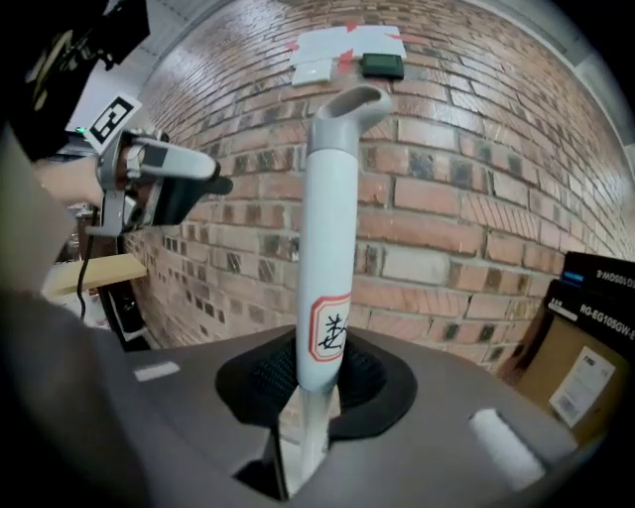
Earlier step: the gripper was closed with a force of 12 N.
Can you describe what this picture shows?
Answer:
A wide-angle wrist camera view shows a white and grey handle-like object with a printed label standing upright in front of the camera, with another gripper device at left and boxes at right.
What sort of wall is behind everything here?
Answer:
It is a brick wall with reddish, tan and dark bricks.
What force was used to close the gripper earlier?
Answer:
The gripper was closed with a force of 12 N.
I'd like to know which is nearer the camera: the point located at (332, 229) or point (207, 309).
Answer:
the point located at (332, 229)
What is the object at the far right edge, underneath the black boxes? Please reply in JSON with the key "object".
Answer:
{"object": "brown cardboard box with a white label"}
